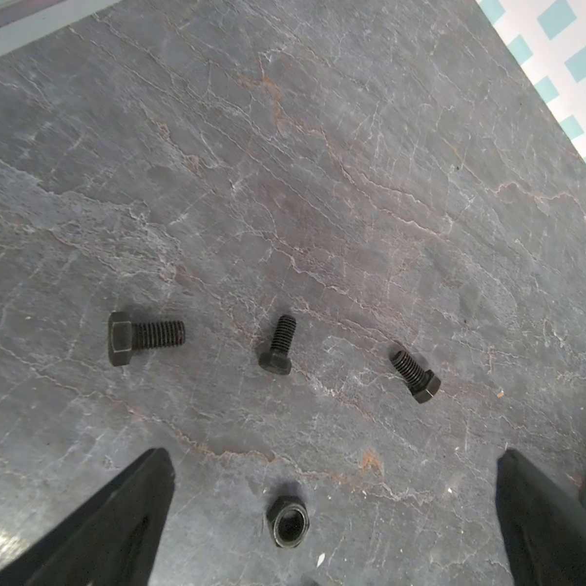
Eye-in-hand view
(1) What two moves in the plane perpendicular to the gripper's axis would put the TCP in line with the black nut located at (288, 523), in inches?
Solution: In the tool frame, pointing the fingers straight at the black nut located at (288, 523) calls for a shift of 0.9 in left and 4.4 in down.
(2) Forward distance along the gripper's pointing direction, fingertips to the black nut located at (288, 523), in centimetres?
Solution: The black nut located at (288, 523) is 4.9 cm ahead.
